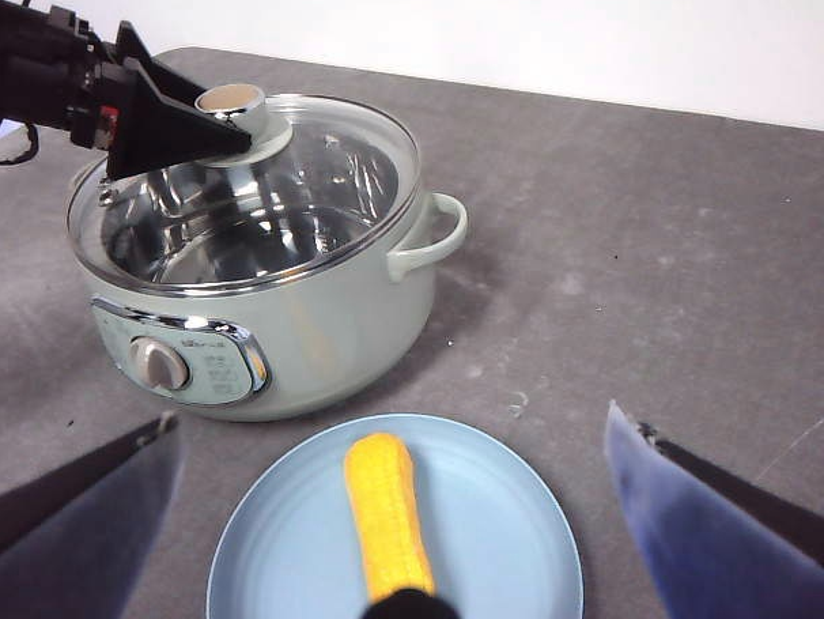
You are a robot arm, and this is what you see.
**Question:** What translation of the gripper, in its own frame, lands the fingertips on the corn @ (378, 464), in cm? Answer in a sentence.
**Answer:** In the end effector's own frame, reaching the corn @ (378, 464) takes a move of 1.2 cm left, 13.9 cm down and 18.5 cm forward.

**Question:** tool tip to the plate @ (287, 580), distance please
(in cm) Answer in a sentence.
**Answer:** The distance separating the plate @ (287, 580) from the fingertips is 7.6 cm.

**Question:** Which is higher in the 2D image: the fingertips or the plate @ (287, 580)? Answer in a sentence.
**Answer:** The fingertips are higher in the 2D image.

